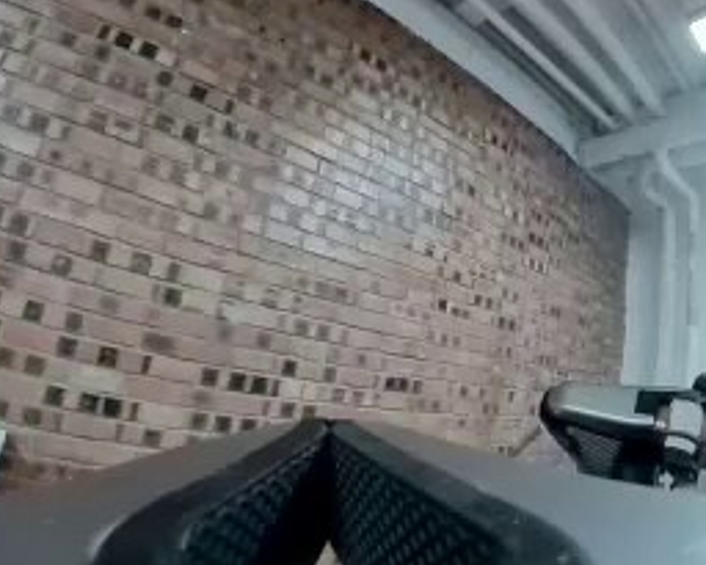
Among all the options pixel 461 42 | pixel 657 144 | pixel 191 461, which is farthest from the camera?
pixel 657 144

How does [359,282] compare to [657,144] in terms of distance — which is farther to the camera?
[657,144]

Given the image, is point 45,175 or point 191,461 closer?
point 191,461

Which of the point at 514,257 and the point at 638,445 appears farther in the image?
the point at 514,257

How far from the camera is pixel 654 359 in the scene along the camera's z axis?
229.1cm

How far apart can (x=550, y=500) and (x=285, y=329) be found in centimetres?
111.7

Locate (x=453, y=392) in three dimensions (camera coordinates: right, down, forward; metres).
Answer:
(0.379, 0.418, 1.552)

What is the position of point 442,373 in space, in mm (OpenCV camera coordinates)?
(328, 335, 1517)

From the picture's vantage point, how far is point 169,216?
0.980m

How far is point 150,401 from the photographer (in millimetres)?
956

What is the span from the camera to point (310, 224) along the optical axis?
121.4cm

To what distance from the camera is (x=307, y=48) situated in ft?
3.966

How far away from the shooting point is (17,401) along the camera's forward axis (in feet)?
2.554

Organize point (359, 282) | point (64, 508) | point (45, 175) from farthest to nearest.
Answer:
1. point (359, 282)
2. point (45, 175)
3. point (64, 508)

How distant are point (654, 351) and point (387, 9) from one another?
245.6 centimetres

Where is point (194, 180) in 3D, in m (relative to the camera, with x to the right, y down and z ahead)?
(-0.414, -0.263, 1.014)

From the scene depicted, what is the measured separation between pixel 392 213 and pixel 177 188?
2.339ft

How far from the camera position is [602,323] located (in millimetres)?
2302

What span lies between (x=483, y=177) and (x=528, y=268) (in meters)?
0.482

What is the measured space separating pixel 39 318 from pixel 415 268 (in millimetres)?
1135

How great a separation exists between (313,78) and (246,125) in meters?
0.298

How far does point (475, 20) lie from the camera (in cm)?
168.2

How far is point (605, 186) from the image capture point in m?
2.397
